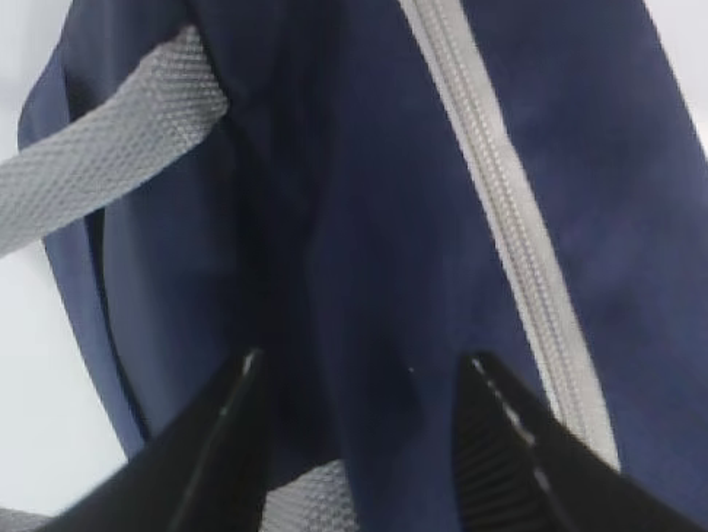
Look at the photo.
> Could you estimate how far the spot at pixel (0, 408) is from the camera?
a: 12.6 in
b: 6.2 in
a
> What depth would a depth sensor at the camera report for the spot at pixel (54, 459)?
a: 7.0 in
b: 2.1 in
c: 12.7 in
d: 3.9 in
c
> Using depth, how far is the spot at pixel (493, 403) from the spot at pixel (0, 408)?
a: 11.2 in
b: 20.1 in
a
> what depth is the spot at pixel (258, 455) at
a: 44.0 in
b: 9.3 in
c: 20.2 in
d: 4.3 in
d
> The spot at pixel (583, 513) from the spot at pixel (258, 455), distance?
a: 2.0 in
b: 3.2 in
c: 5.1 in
a
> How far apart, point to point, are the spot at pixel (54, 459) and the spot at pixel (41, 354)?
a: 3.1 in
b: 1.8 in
b
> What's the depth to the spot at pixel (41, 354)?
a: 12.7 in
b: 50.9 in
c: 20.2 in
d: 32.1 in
a
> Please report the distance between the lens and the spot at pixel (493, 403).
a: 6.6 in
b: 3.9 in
b
